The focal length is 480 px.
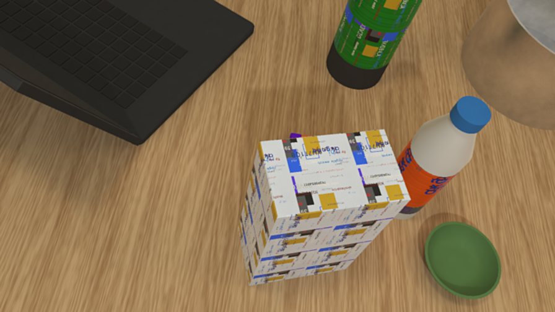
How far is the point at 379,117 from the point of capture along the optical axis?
60.0cm

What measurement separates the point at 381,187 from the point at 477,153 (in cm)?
30.2

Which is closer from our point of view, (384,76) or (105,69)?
(105,69)

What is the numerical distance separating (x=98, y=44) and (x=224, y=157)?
0.207 meters

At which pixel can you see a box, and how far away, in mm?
(318,203), 334 mm

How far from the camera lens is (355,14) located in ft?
1.744

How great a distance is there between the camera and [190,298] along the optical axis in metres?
0.453

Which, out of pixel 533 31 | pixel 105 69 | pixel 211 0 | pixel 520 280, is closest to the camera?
pixel 520 280

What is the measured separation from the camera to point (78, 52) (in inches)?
22.09

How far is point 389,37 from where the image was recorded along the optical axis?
53.9 centimetres

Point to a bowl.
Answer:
(463, 260)

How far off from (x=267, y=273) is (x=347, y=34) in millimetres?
289

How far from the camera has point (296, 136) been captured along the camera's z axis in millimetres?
550

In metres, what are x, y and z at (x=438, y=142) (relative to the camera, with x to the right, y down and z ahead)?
(0.142, -0.012, 0.423)

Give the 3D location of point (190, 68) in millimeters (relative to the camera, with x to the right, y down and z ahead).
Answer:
(-104, -105, 576)

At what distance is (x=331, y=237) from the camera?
0.387 metres

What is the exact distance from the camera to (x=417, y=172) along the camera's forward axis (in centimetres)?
45.5

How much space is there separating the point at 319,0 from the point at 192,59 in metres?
0.222

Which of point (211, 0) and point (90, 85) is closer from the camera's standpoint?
point (90, 85)

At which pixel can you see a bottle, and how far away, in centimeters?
[440, 151], 42.5 centimeters
